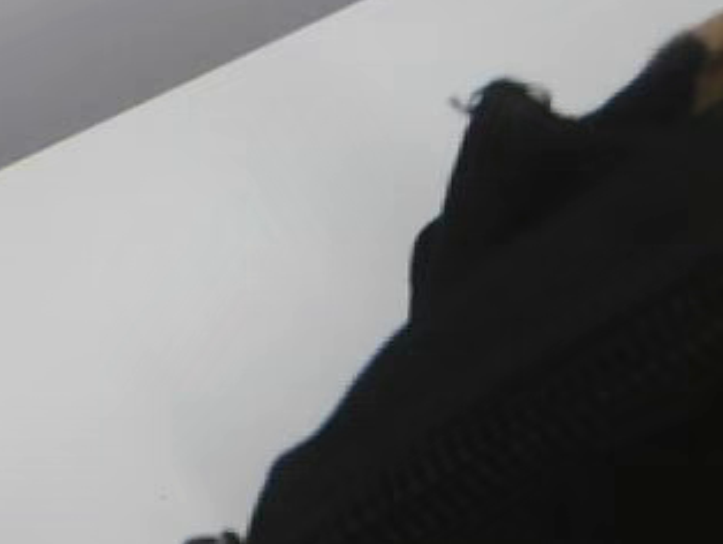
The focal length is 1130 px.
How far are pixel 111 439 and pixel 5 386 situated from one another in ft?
0.15

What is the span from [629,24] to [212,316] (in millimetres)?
227

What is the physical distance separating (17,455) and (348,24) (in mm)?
253

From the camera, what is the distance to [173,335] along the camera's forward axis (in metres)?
0.38

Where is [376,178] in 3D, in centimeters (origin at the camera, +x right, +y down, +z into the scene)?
(0.5, -3.5, 43.4)

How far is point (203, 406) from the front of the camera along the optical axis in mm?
361

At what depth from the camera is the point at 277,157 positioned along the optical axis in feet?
1.47

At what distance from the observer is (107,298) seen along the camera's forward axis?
15.70 inches

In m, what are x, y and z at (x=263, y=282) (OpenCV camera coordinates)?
(-0.035, 0.004, 0.399)

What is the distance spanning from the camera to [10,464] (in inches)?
13.66

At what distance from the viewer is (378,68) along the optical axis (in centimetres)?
48.3

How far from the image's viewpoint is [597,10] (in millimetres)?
501

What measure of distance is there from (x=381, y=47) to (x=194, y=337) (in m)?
0.17

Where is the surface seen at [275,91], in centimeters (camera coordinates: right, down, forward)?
(-3.7, -7.6, 48.0)

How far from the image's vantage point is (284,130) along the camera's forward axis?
460 millimetres

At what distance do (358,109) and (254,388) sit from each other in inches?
5.84

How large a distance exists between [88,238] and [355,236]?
10.2cm

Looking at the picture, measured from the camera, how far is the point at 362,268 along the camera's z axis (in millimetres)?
399
